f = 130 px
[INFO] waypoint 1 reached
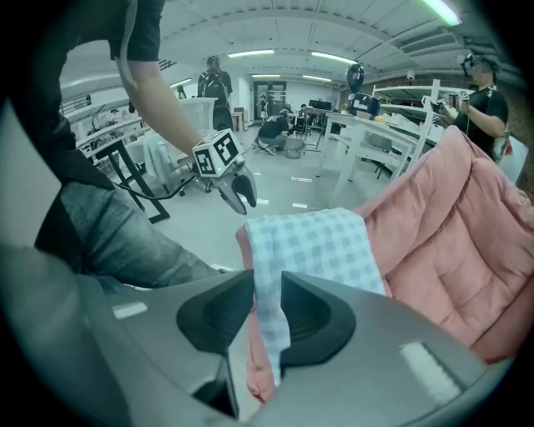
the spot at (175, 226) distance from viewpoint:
888 mm.
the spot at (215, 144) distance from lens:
208 mm.
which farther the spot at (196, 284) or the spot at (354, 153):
The spot at (354, 153).
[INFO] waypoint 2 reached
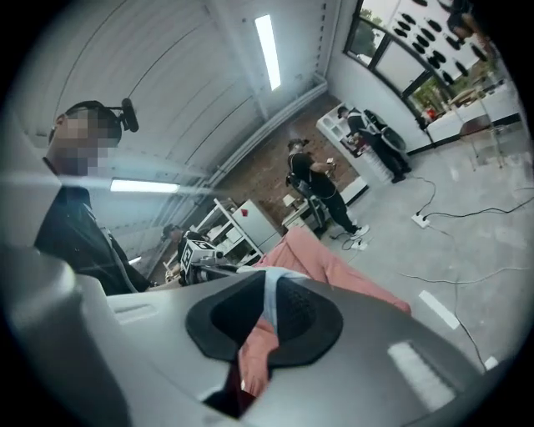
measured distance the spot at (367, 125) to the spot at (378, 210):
1309 mm.
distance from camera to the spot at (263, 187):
2955 mm.
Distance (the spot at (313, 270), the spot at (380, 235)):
1173 mm.
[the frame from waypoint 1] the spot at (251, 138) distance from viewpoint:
3082 mm.
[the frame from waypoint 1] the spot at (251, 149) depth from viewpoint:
2356 mm.
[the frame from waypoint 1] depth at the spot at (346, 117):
696 mm.
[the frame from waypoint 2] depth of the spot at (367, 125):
1403 mm.
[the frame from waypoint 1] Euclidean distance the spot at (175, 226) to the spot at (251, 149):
2022 mm.
